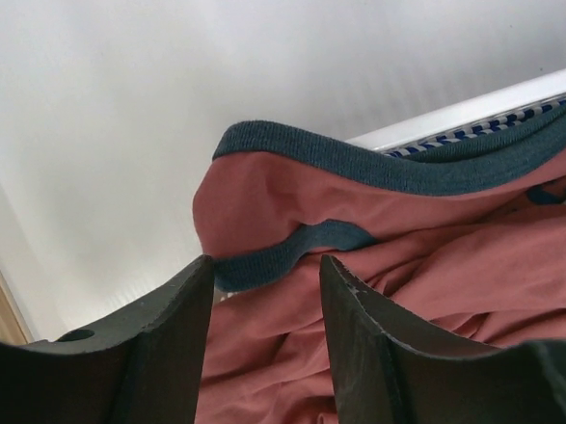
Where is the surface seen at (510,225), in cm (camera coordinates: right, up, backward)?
(11.3, -0.7, -18.8)

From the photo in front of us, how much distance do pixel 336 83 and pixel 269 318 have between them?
0.154m

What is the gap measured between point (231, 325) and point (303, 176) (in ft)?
0.255

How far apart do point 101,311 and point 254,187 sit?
7.63 inches

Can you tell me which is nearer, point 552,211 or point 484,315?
point 552,211

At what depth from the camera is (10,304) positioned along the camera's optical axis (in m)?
0.269

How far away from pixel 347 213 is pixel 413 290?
0.056 metres

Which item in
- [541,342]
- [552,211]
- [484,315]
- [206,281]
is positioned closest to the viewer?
[541,342]

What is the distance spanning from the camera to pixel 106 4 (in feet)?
0.772

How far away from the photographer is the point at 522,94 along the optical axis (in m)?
0.163

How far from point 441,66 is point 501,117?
0.259 feet

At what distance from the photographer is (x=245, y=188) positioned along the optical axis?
5.78 inches

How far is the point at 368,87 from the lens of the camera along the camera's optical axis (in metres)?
0.245

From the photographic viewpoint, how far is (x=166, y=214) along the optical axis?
260mm

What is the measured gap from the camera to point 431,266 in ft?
0.623

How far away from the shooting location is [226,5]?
0.774 ft

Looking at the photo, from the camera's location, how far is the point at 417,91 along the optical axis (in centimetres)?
24.5

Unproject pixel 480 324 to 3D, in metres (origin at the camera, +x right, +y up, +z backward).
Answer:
(0.114, -0.065, -0.218)

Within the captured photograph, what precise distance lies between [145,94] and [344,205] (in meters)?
0.159

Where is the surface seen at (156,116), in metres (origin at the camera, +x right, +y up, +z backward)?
(-0.084, 0.064, -0.248)

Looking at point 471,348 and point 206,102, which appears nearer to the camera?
point 471,348

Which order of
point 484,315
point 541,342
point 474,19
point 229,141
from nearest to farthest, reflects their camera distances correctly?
point 541,342
point 229,141
point 484,315
point 474,19

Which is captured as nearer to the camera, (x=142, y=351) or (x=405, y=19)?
(x=142, y=351)
